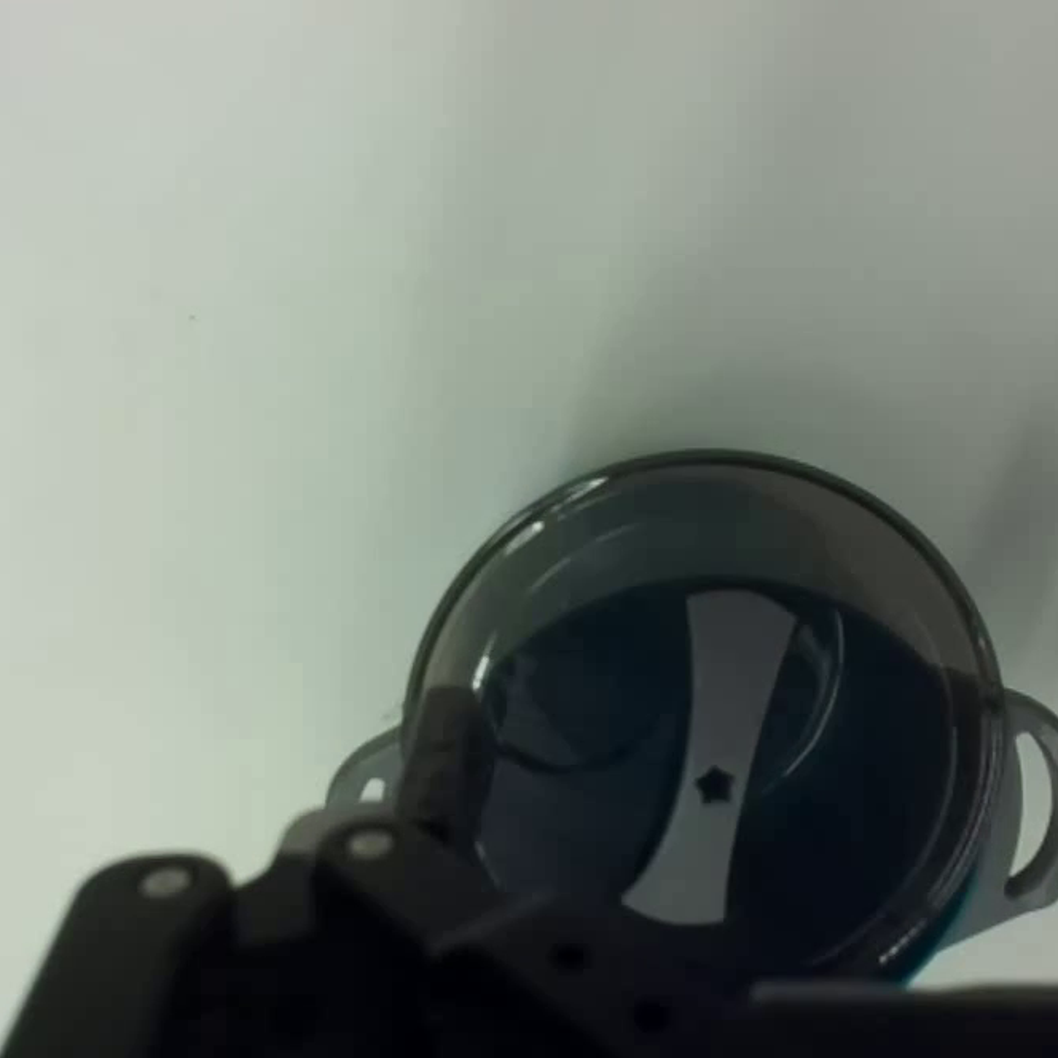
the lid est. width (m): 0.109
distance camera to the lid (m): 0.205
